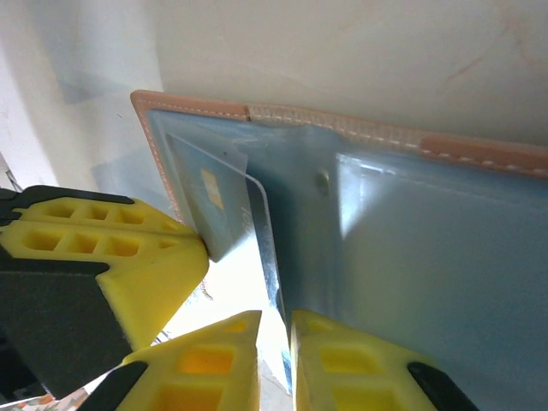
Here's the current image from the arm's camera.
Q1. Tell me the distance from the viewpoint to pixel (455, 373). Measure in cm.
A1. 8.0 centimetres

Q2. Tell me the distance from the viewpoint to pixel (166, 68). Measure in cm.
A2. 10.9 centimetres

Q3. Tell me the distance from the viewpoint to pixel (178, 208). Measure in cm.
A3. 13.9 centimetres

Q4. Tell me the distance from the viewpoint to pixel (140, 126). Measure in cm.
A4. 13.9 centimetres

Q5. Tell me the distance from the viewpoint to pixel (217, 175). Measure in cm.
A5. 10.0 centimetres

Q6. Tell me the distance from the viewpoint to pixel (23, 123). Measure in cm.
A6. 30.1 centimetres

